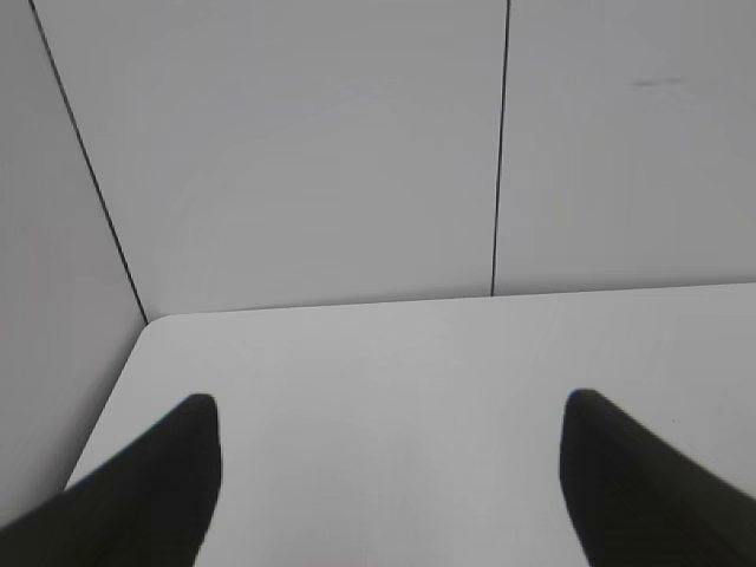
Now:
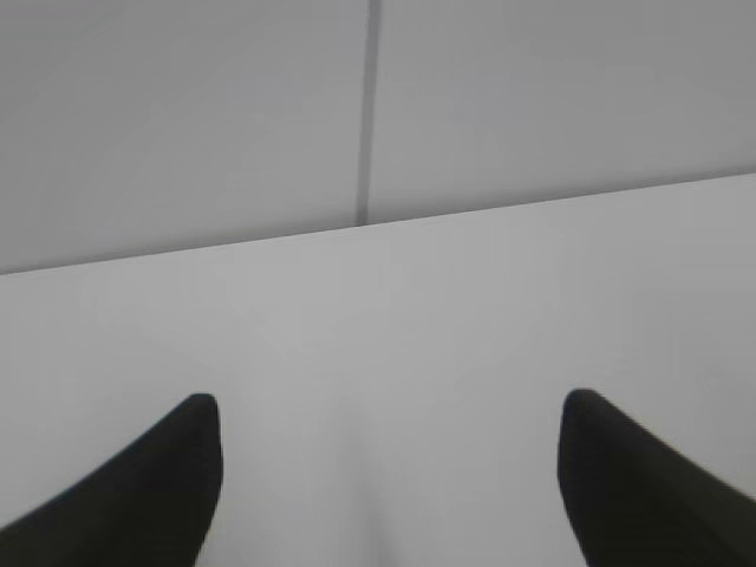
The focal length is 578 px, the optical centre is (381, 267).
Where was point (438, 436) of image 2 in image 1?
hidden
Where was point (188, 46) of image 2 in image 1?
[445, 226]
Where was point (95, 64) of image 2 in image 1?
[393, 236]
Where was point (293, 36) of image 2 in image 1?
[508, 219]
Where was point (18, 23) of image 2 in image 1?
[359, 216]
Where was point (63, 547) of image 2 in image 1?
on the gripper
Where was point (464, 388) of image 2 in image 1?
hidden
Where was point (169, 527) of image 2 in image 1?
on the gripper
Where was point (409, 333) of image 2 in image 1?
hidden
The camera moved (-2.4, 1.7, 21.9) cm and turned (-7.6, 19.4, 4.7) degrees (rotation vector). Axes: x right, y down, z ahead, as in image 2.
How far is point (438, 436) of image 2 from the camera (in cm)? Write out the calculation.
Same point in image 1: hidden, so can't triangulate
Depth ~ 28.7 cm
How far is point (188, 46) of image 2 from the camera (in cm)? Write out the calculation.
Same point in image 1: (445, 226)
Lens distortion: small
With the camera's turn undone = (445, 226) rotated by (7.6, -19.4, -4.7) degrees = (239, 148)
Parallax in y = 148 - 46 = 102 px
Pixels from centre = 148 - 267 = -119 px
Depth = (focal length * move down - pixels from centre * move ahead) / parallax = (578 * 1.7 - (-119) * 21.9) / 102 = (982.6 - (-2606.1)) / 102 = 3588.7 / 102 = 35.2 cm
